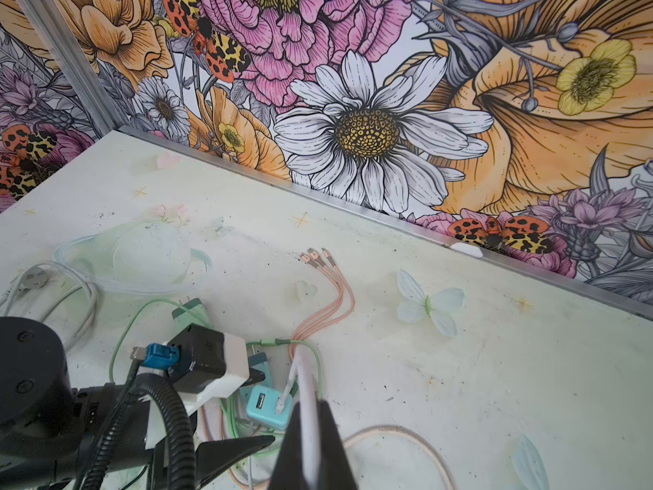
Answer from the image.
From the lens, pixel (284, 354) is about 0.372 m away.
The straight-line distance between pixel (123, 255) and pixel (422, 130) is 0.512 m.
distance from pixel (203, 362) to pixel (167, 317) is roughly 0.284 m
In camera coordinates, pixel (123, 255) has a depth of 0.447 m.
